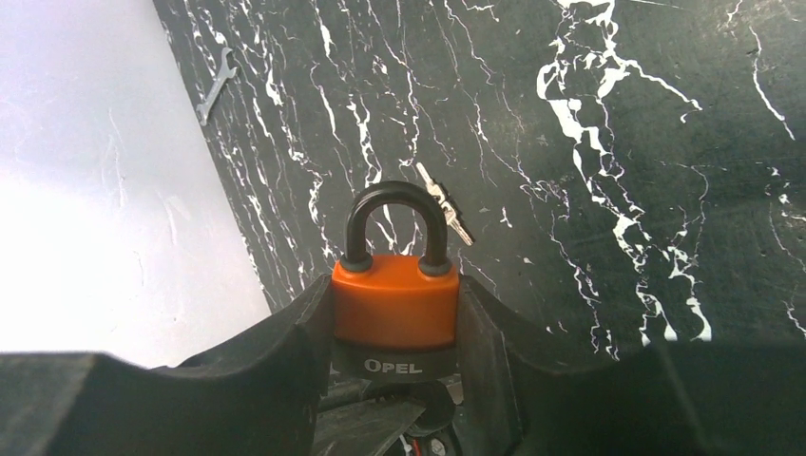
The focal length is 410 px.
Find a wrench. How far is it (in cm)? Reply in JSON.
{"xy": [227, 71], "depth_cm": 54.7}
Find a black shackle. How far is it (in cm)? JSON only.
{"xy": [393, 192], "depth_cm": 12.4}
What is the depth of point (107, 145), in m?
0.639
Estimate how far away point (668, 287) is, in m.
0.238
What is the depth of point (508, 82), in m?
0.272
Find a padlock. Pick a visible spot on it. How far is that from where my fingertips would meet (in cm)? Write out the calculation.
Where the fingertips would meet: at (398, 285), depth ≈ 14.9 cm
Padlock: at (395, 290), depth ≈ 12.9 cm
Forward = object depth - fingertip depth = 12.9 - 14.9 = -2.0 cm
Right of the fingertips ≈ -0.1 cm
Down from the fingertips ≈ -0.1 cm
Distance = √(forward² + right² + down²) = √((-2.0)² + (-0.1)² + (-0.1)²) = 2.0 cm
